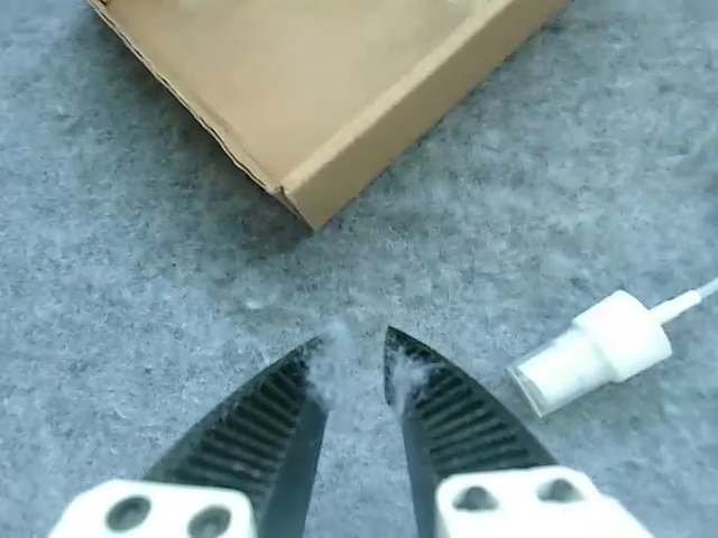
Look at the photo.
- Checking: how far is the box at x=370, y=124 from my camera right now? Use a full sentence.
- The camera is separated from the box at x=370, y=124 by 140 mm.
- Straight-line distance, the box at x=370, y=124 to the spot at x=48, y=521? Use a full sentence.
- The box at x=370, y=124 and the spot at x=48, y=521 are 172 mm apart.
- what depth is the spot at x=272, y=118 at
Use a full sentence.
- Along the camera's viewing axis, the spot at x=272, y=118 is 192 mm out.
